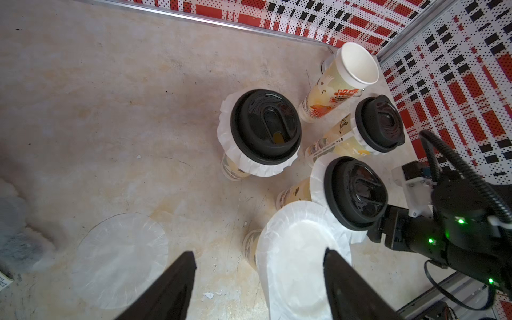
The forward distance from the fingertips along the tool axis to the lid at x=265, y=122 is 13.3 centimetres.
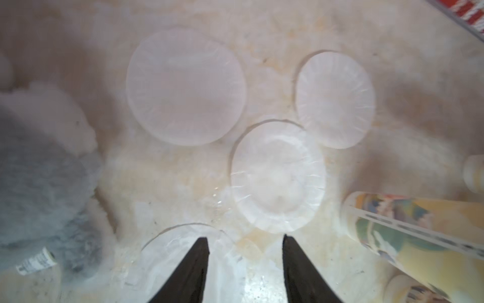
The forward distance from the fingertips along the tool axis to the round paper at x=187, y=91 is 12.3 centimetres.
